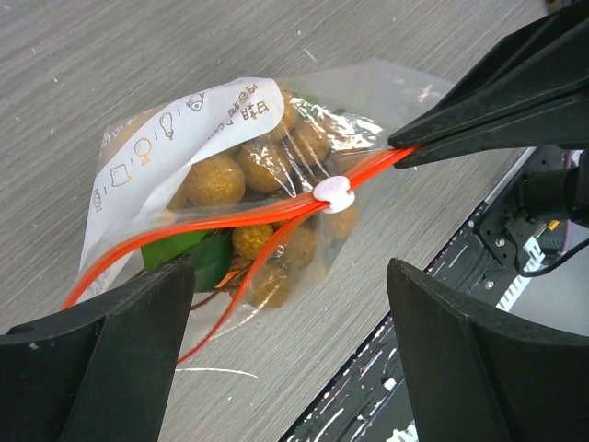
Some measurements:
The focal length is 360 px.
Is the yellow fruit seen at x=215, y=180 too wide for the fingers, given they open to 0.056 meters? Write 1 for yes and 0 for no.
0

In this photo, would you say the green leaf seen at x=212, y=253 is down or up from the yellow fruit seen at x=215, y=180?
Down.

